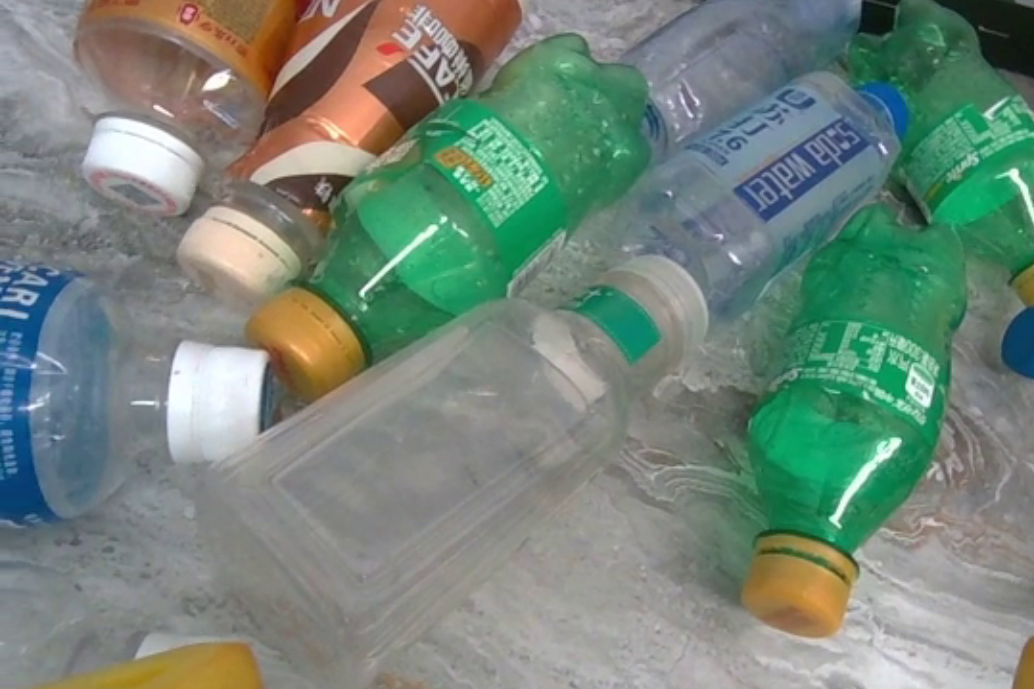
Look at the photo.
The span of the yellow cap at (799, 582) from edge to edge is 2.7 cm.
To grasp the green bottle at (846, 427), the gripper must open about 5.5 cm.
